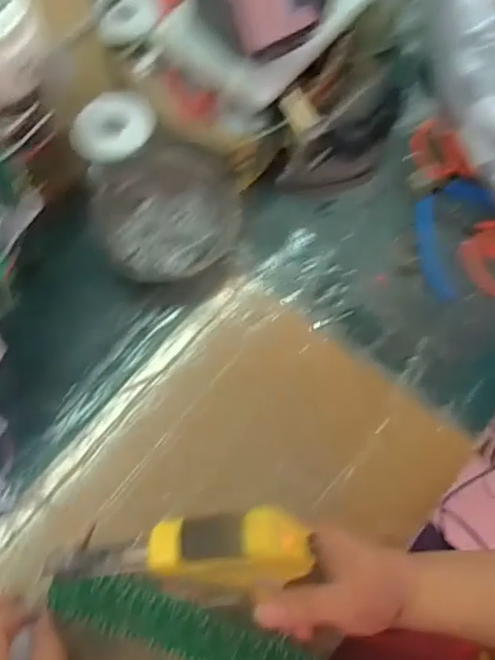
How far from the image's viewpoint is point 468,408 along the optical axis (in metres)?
0.50

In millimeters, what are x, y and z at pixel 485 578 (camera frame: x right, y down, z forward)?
(163, 171, 398)

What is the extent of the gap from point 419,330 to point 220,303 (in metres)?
0.18

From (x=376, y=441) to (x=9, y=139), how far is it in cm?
37.9

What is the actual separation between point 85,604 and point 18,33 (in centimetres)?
41.0

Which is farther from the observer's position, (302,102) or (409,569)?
(302,102)

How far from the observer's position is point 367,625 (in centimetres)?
36.7

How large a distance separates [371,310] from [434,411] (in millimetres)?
106

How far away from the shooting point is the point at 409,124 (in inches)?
23.93

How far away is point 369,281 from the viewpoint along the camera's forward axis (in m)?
0.55

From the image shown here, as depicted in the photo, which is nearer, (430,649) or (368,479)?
(430,649)

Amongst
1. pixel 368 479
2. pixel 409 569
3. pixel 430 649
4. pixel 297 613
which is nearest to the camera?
pixel 297 613

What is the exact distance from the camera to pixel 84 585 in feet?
1.35

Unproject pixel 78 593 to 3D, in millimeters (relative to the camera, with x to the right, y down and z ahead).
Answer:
(-124, 194, 409)

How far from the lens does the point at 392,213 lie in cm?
57.4

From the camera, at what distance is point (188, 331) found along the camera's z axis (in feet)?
1.75

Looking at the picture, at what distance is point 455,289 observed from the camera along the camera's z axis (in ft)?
1.77

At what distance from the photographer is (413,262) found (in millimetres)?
556

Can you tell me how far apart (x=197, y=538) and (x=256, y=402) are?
0.457 feet

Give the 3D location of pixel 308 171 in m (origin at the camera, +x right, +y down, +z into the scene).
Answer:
(0.057, -0.151, 0.580)

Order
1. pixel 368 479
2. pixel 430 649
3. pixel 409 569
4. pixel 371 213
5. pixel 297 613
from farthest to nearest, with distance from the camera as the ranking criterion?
pixel 371 213 > pixel 368 479 > pixel 430 649 > pixel 409 569 > pixel 297 613

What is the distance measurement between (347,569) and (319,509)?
139mm
